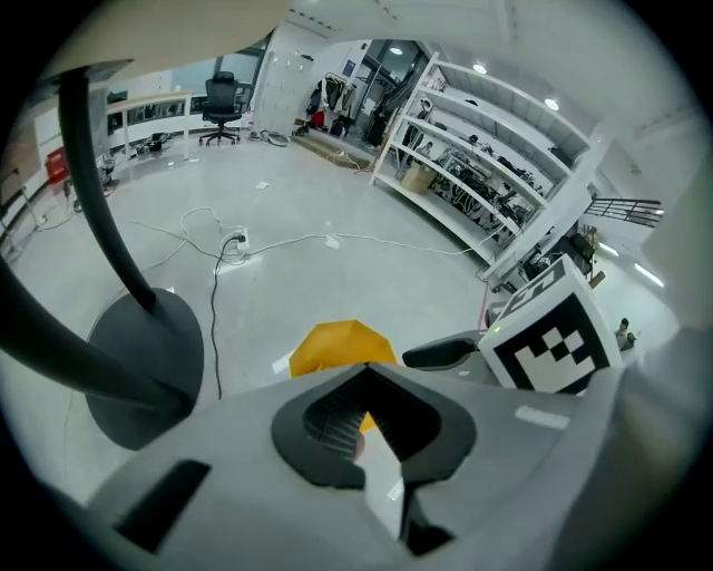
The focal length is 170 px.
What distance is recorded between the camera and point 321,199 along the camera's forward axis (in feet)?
4.342

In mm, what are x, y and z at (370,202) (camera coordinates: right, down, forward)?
(75, -854, 1676)

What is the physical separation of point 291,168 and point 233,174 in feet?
2.216

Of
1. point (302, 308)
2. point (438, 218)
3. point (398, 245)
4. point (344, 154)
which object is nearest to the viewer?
point (302, 308)

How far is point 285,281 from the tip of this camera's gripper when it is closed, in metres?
0.679

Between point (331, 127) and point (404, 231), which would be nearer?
point (404, 231)

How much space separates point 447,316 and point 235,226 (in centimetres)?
132.5

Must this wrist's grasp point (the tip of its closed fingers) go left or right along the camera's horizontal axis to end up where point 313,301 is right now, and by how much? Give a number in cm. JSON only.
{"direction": "left", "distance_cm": 21.5}

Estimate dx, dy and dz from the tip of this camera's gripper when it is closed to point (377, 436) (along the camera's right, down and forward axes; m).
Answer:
(0.037, 0.451, 0.331)

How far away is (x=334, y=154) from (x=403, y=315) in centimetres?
277.8

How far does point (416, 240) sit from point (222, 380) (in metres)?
1.581

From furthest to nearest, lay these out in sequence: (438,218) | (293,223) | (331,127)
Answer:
1. (331,127)
2. (438,218)
3. (293,223)

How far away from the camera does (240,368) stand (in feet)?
1.384

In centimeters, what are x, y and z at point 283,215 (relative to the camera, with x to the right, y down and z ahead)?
(-50.9, -43.2, 97.8)

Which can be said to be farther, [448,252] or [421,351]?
[448,252]

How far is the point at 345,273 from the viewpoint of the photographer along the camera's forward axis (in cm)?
86.5

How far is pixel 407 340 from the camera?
74.7cm

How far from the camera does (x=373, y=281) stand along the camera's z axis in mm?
909

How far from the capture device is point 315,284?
29.34 inches

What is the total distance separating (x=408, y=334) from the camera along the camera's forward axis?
774 mm

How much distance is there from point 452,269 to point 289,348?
56.05 inches

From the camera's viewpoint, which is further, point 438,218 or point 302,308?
point 438,218

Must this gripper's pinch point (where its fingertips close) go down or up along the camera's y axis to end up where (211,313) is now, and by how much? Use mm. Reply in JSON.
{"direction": "down", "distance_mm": 55}

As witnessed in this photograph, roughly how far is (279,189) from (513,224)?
2230 millimetres

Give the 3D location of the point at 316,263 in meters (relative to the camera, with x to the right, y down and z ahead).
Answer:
(-0.234, -0.099, 0.831)

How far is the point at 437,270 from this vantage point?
50.24 inches

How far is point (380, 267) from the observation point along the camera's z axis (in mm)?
1014
